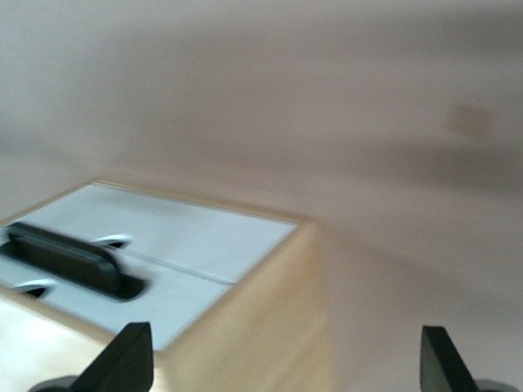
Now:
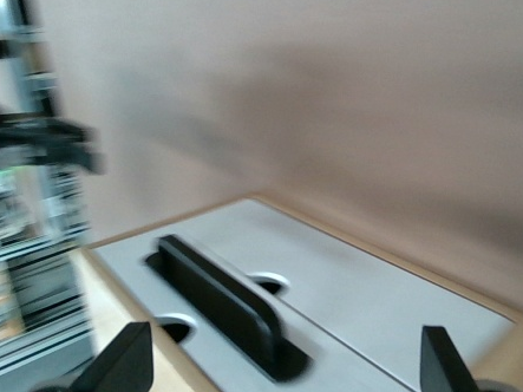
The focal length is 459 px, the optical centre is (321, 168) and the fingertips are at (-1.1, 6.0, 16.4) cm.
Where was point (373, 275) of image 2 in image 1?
[199, 219]
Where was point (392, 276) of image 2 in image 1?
[213, 216]
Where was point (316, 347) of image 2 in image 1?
[153, 274]
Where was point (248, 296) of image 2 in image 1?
[91, 250]
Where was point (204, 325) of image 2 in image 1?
[61, 282]
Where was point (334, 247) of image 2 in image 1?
[168, 206]
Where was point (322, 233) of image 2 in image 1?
[158, 197]
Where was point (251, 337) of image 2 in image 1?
[99, 277]
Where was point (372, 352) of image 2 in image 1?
[196, 266]
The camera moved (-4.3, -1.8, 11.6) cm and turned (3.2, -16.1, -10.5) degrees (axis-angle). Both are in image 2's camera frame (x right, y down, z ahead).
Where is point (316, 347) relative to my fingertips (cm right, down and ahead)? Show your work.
In image 1: (153, 274)
Lens distortion: small
With the camera's turn undone = (153, 274) rotated by (-3.2, 16.1, 10.5) degrees = (270, 274)
Shift in y = 274 - 347 = -73 px
Pixels from centre = 274 - 168 = 106 px
Depth = (focal length × move down - pixels from centre × move ahead) / shift = (459 × (-1.8) - 106 × 11.6) / (-73) = (-826.2 - 1229.6) / (-73) = -2055.8 / (-73) = 28.2 cm
Right of the camera = (x - centre x) × depth / focal length = (316 - 321) × 28.2 / 459 = -0.3 cm
Down from the camera = (y - centre y) × depth / focal length = (347 - 168) × 28.2 / 459 = 11.0 cm
From the fingertips = (right, down, depth) - fingertips = (-0.3, 11.0, 28.2) - (-1.1, 6.0, 16.4) = (0.8, 5.0, 11.8) cm
Would closing now pinch that exact spot? no
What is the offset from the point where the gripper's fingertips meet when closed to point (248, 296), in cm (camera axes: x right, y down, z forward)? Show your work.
In image 1: (91, 250)
Lens distortion: small
With the camera's turn undone = (91, 250) rotated by (-3.2, 16.1, 10.5) degrees = (222, 239)
Shift in y = 239 - 296 = -57 px
Pixels from centre = 239 - 168 = 71 px
Depth = (focal length × move down - pixels from centre × move ahead) / shift = (459 × (-1.8) - 71 × 11.6) / (-57) = (-826.2 - 823.6) / (-57) = -1649.8 / (-57) = 28.9 cm
Right of the camera = (x - centre x) × depth / focal length = (248 - 321) × 28.9 / 459 = -4.6 cm
Down from the camera = (y - centre y) × depth / focal length = (296 - 168) × 28.9 / 459 = 8.1 cm
From the fingertips = (right, down, depth) - fingertips = (-4.6, 8.1, 28.9) - (-1.1, 6.0, 16.4) = (-3.5, 2.1, 12.5) cm
Would closing now pinch that exact spot? no
